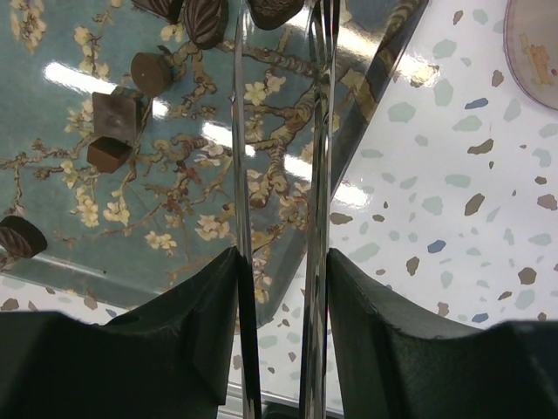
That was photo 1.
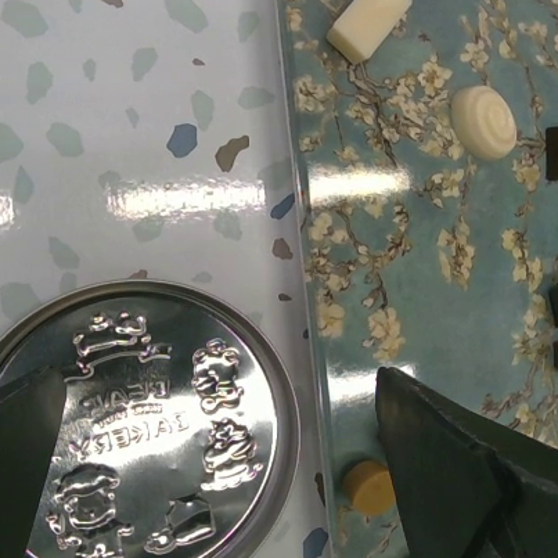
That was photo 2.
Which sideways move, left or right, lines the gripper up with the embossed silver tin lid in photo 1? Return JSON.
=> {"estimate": "right"}
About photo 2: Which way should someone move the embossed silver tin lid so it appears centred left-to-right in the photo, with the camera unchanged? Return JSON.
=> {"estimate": "right"}
